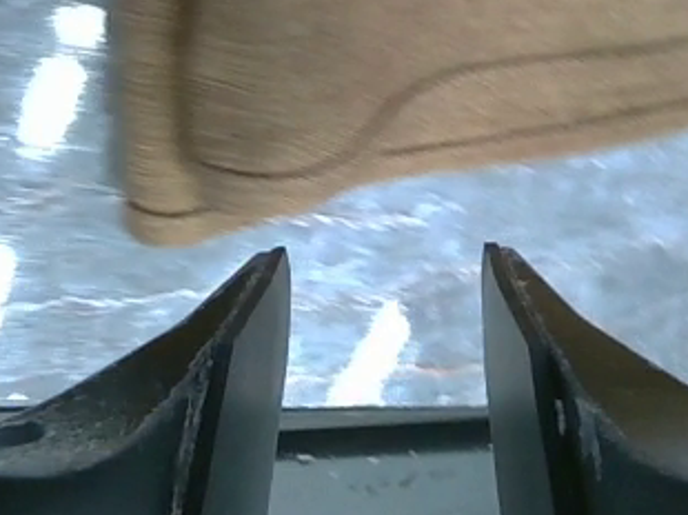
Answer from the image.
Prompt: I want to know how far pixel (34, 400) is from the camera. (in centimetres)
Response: Roughly 23.2 cm.

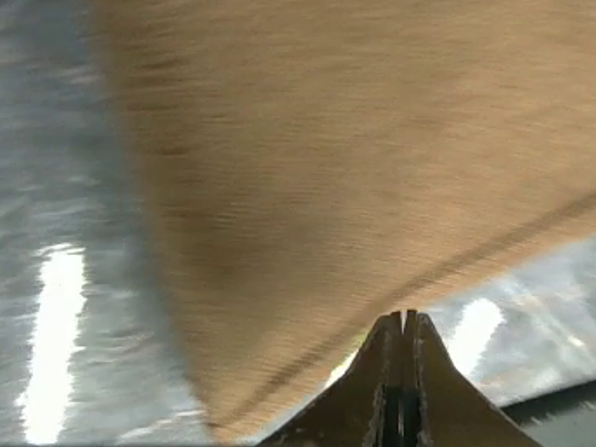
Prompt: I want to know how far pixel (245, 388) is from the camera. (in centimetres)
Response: Roughly 17.8 cm.

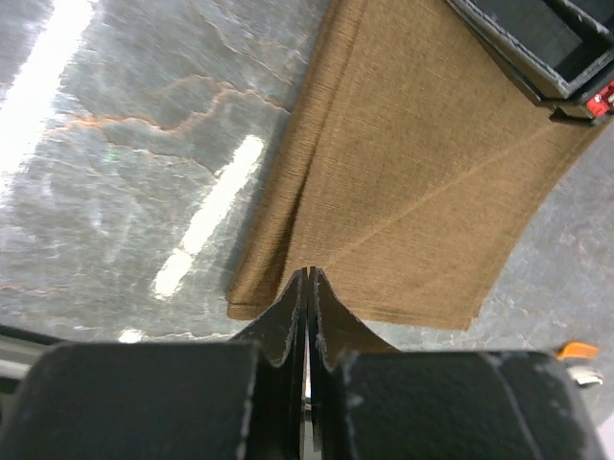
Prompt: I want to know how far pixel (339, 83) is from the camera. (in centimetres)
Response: Roughly 20.4 cm.

